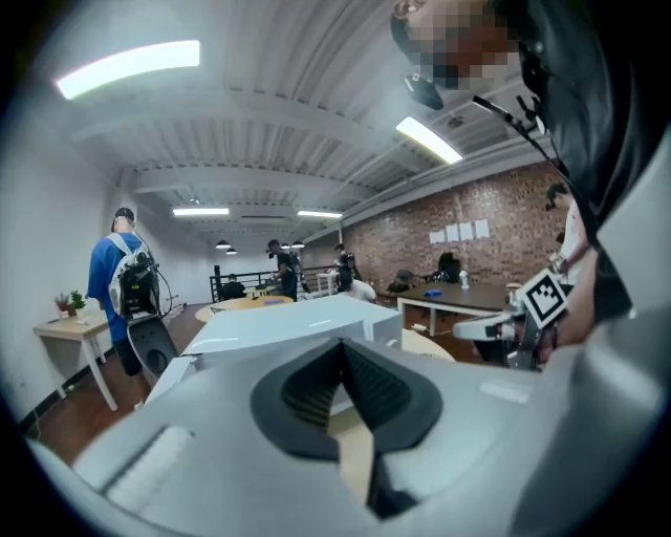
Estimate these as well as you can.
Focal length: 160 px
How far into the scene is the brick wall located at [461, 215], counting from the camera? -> 90.0in, roughly.
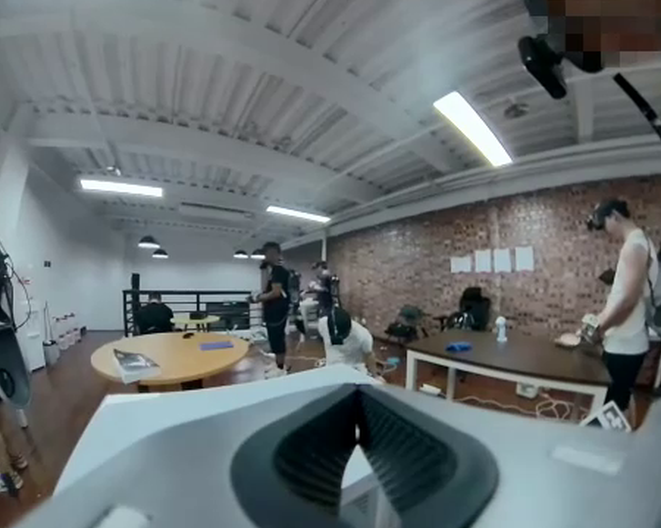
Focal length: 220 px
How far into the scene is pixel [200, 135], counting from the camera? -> 88.5in, roughly.
